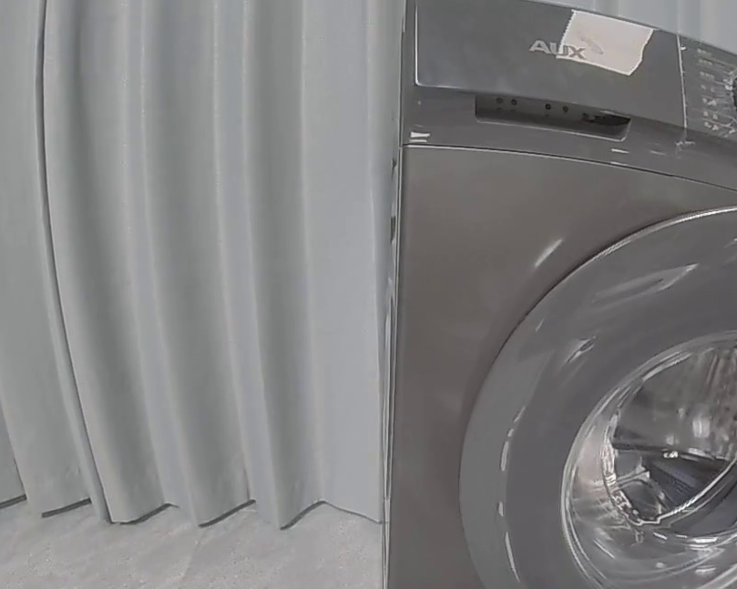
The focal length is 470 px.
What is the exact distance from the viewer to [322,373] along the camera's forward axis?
936 mm

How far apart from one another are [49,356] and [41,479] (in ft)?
1.023

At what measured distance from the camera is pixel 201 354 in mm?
932

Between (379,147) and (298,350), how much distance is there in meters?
0.407

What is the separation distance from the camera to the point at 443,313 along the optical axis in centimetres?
38.5

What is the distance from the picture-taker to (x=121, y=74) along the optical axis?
84.1 centimetres

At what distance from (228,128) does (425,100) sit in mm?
602

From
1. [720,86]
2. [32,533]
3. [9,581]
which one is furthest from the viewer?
[32,533]

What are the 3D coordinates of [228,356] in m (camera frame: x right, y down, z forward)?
(-0.292, 0.120, 0.965)

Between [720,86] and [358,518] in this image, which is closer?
[720,86]

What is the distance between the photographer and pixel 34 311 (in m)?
0.902

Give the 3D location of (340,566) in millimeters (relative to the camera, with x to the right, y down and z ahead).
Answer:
(-61, 540, 841)

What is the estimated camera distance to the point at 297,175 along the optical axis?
2.926 ft

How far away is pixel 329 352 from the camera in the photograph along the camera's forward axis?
3.023ft

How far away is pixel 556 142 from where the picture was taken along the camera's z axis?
356 millimetres

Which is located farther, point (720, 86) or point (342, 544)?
point (342, 544)

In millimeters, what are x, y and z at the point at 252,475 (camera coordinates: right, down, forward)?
(-258, 385, 965)

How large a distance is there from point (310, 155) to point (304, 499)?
71.2 cm

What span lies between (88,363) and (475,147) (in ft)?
2.804

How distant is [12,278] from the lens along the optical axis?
876mm

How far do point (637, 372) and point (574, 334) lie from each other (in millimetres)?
79

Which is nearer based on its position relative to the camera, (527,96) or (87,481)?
(527,96)

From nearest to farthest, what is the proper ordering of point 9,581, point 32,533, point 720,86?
point 720,86 → point 9,581 → point 32,533
